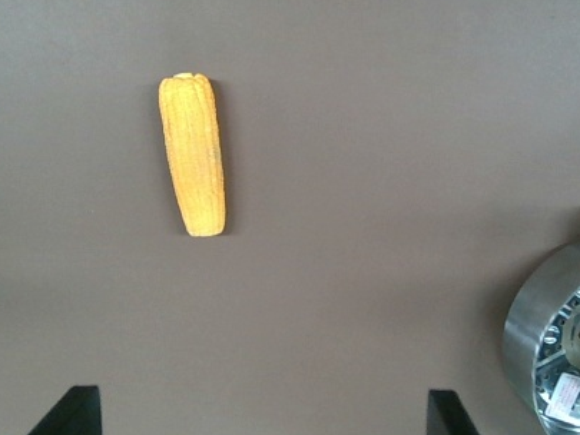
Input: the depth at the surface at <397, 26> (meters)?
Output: About 0.532 m
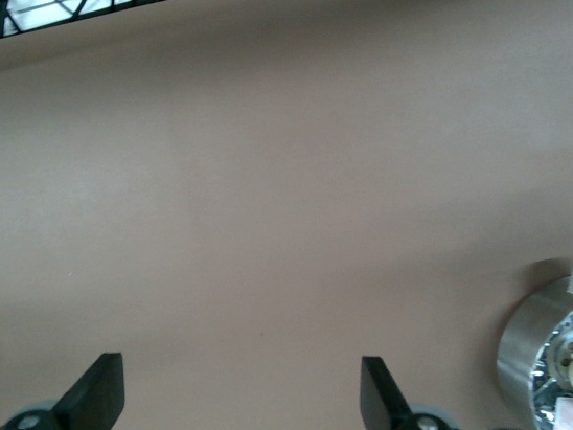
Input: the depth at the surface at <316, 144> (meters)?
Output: About 0.535 m
